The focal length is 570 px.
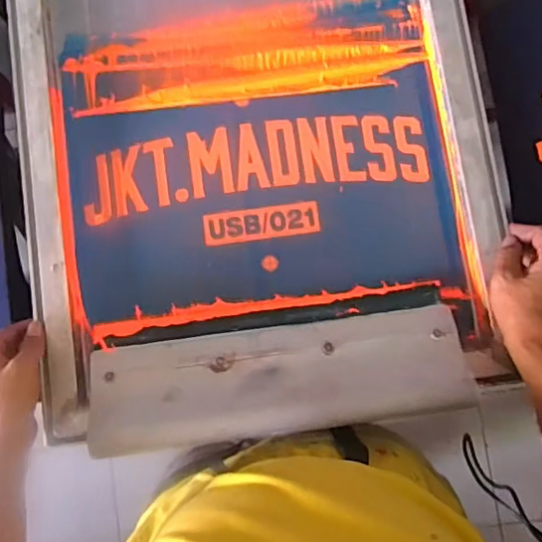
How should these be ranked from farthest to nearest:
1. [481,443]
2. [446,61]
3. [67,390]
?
1. [481,443]
2. [446,61]
3. [67,390]

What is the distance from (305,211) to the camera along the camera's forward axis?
1.916ft

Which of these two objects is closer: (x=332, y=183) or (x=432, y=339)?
(x=432, y=339)

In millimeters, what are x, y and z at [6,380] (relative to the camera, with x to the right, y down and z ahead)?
(-226, 93, 472)

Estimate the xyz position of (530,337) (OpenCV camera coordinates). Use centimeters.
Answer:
(22.1, 5.7, 49.2)

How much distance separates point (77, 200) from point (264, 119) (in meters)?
0.211

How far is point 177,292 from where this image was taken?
56.8 centimetres

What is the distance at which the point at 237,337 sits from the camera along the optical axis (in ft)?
1.775

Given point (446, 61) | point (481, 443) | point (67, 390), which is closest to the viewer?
point (67, 390)

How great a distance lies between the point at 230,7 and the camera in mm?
626

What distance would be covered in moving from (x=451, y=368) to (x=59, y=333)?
366 mm

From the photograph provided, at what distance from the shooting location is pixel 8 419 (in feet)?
1.531

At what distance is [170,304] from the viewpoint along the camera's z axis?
1.857ft

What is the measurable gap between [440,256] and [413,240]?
3.1cm

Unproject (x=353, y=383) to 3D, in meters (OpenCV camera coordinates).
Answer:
(0.075, 0.103, 0.520)

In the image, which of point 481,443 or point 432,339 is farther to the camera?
point 481,443

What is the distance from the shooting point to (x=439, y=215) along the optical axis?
0.588 metres

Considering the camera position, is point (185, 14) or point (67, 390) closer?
point (67, 390)

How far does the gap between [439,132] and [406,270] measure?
0.146 meters

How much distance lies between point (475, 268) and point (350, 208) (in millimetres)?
137

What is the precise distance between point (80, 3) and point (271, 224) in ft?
1.109

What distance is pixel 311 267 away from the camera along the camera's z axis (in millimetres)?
576

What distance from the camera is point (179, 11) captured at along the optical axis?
0.628 m
